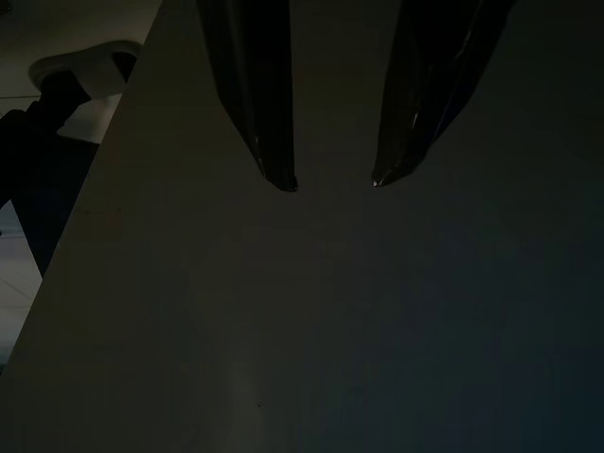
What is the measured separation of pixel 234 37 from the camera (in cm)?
6.4

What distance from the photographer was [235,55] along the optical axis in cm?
6.7

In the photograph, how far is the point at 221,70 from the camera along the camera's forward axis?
0.233 feet

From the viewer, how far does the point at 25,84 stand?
33.48 inches

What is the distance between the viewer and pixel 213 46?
0.227 ft

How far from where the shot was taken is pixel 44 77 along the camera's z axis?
797mm

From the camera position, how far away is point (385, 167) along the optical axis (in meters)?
0.094
